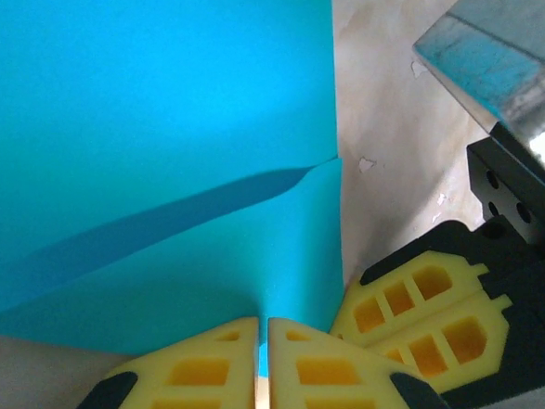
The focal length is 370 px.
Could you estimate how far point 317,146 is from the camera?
about 10 cm

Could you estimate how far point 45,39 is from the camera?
about 5 cm

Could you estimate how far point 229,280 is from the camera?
about 8 cm

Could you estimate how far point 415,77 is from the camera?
about 15 cm

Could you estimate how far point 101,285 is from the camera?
about 6 cm

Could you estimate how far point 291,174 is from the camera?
about 10 cm

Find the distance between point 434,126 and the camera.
about 17 cm

